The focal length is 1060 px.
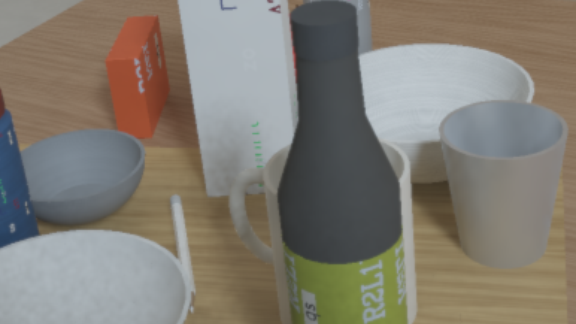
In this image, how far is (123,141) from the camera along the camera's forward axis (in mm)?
810

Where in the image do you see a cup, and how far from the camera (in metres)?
(503, 187), 0.645 metres

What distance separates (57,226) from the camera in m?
0.776

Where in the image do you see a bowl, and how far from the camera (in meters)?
(82, 175), 0.820 meters

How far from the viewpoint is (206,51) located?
732 mm

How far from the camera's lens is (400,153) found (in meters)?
0.623

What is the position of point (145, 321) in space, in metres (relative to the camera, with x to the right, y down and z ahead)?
(-0.087, 0.097, 0.649)

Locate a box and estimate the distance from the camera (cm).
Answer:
(236, 47), 72.9 cm

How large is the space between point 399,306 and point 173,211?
27.0 centimetres

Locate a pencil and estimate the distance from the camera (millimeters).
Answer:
(182, 242), 729 millimeters

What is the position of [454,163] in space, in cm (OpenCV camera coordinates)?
(10.1, 0.1, 65.7)

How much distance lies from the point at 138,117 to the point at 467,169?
32.8cm

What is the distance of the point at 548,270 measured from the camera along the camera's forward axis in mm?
679

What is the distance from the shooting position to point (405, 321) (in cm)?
54.8

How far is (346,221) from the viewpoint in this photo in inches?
19.53

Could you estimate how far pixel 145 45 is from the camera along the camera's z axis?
2.869 feet
